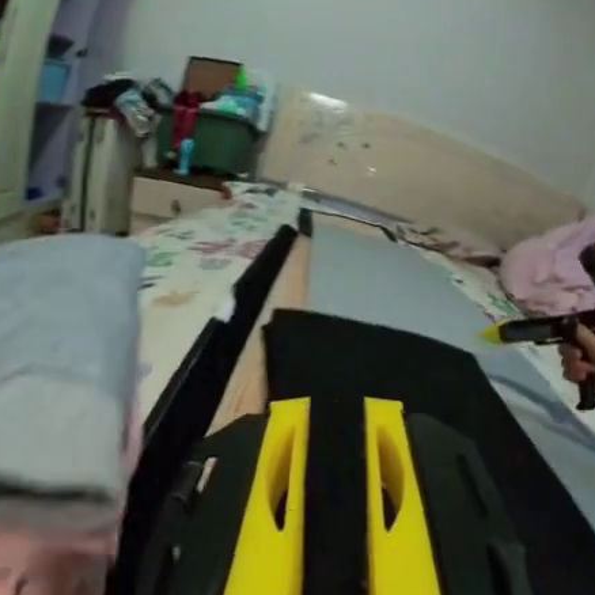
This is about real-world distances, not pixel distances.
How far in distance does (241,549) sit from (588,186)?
3.260m

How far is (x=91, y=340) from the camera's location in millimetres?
261

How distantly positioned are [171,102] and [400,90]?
1.466 meters

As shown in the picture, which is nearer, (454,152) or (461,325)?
(461,325)

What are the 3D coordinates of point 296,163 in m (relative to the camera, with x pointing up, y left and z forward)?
(0.903, 0.015, 2.542)

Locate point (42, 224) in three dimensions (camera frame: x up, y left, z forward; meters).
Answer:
(0.603, 1.795, 2.420)

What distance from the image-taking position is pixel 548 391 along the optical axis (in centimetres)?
61.1

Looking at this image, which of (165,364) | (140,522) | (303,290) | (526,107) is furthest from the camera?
(526,107)

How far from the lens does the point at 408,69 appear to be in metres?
2.345

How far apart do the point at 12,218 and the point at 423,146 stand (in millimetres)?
2834

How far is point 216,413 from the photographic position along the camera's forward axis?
38.0cm

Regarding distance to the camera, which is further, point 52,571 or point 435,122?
point 435,122

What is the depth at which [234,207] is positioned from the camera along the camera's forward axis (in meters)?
1.676

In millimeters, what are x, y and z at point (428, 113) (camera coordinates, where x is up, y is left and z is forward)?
(1291, -842, 2409)

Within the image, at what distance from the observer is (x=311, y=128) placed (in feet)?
8.156

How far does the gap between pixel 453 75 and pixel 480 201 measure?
0.905 m

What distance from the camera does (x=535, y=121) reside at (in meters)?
2.279

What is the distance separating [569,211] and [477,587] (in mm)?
3096

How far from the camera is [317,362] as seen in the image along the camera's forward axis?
0.490 metres

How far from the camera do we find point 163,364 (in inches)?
17.47

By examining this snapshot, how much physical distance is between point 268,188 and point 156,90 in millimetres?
1091

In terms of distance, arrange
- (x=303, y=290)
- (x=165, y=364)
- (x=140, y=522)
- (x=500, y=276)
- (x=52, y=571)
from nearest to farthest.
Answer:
1. (x=52, y=571)
2. (x=140, y=522)
3. (x=165, y=364)
4. (x=303, y=290)
5. (x=500, y=276)

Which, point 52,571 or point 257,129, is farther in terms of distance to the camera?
point 257,129
